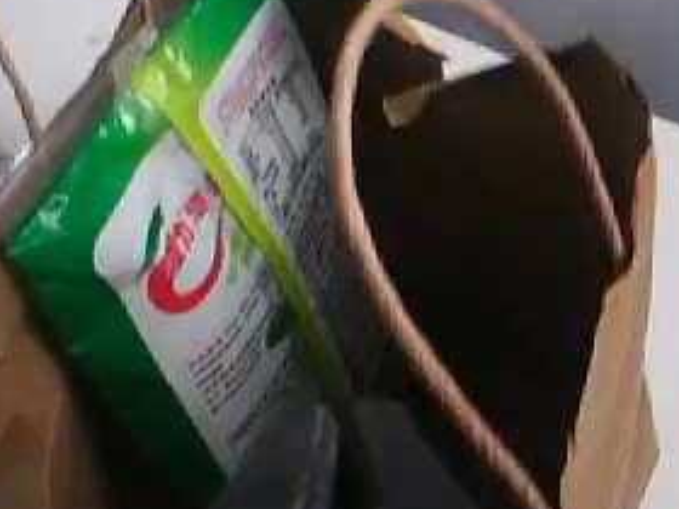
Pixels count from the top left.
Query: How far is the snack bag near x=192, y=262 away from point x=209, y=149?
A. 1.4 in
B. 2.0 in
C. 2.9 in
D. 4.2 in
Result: A.
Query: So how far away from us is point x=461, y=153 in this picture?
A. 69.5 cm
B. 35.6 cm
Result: B.
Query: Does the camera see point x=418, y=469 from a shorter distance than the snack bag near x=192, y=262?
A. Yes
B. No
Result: A.
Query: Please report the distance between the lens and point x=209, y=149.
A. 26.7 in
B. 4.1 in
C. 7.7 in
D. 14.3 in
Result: D.
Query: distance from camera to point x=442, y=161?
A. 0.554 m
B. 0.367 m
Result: B.
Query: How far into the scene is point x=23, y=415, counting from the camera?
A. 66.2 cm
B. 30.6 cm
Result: B.
